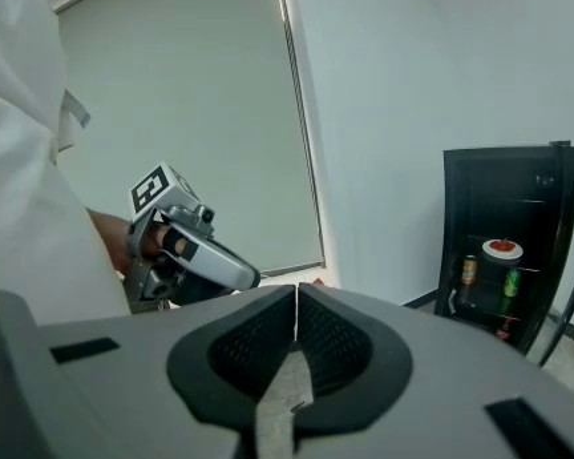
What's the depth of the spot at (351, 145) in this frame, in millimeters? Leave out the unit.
838

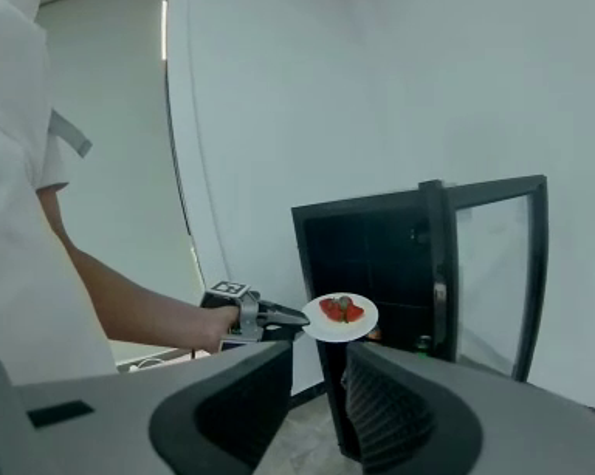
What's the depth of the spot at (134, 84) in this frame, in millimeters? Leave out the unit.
905

